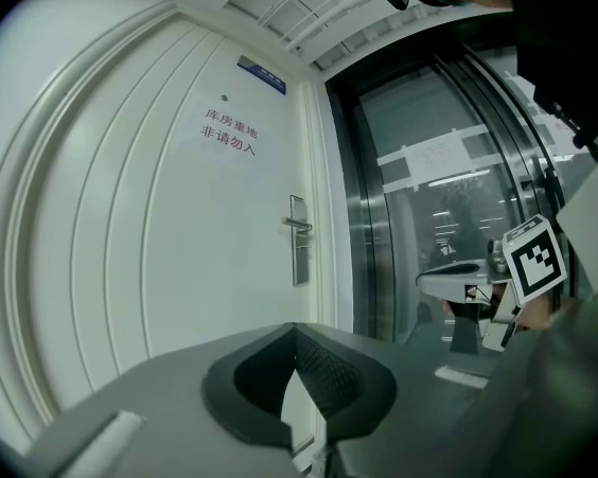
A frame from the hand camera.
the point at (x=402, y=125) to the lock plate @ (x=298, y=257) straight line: 100.6 cm
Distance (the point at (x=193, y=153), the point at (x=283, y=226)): 35.2 cm
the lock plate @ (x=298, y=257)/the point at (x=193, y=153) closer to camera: the point at (x=193, y=153)
